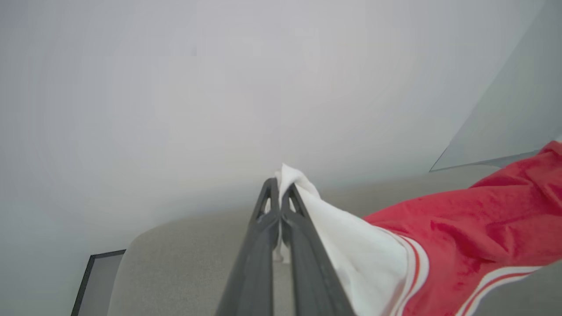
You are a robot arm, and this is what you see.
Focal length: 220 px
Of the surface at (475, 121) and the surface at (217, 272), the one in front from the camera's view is the surface at (217, 272).
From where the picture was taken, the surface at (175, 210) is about 67.2 centimetres away.
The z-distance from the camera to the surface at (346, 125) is 58.5 centimetres.
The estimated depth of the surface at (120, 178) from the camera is 53.7 centimetres.
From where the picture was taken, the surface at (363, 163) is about 72.4 centimetres away.
